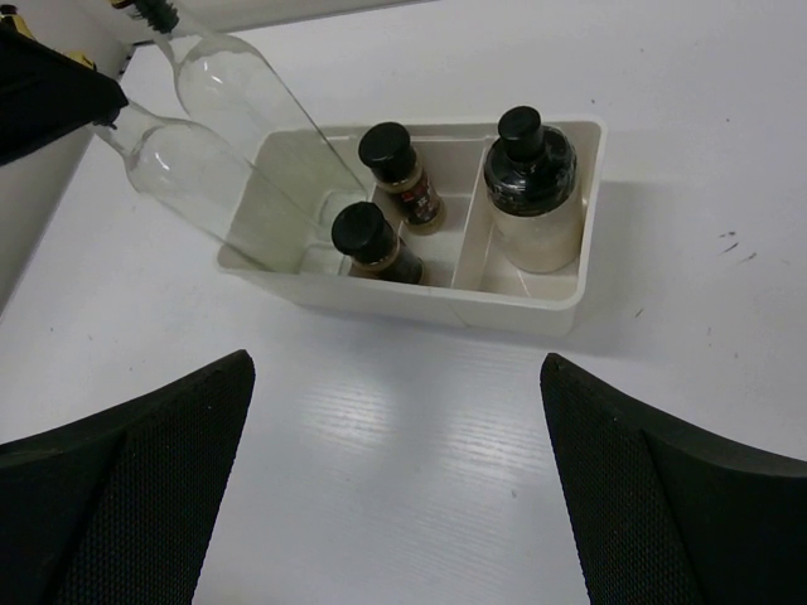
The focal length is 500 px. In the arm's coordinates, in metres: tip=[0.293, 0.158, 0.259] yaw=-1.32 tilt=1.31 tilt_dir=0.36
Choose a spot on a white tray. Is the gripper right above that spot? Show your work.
White tray: at (463, 265)
Spot straight below the gripper: (530, 452)
Gap right in the picture ~ -0.028 m
Gap up in the picture ~ 0.128 m
Picture right, in the arm's axes = (cos(yaw), sin(yaw)) = (cos(-1.32), sin(-1.32)) = (0.248, -0.969)
Picture up, in the arm's axes = (-sin(yaw), cos(yaw)) = (0.969, 0.248)
Move = gap right * picture right + gap up * picture up = -0.028 * (0.248, -0.969) + 0.128 * (0.969, 0.248) = (0.117, 0.059) m
New position = tip + move = (0.293, 0.158) + (0.117, 0.059) = (0.410, 0.217) m
Distance to move = sqrt(0.117**2 + 0.059**2) = 0.131 m
Lined up (within 0.02 m)? 0.131 >= 0.02, so no
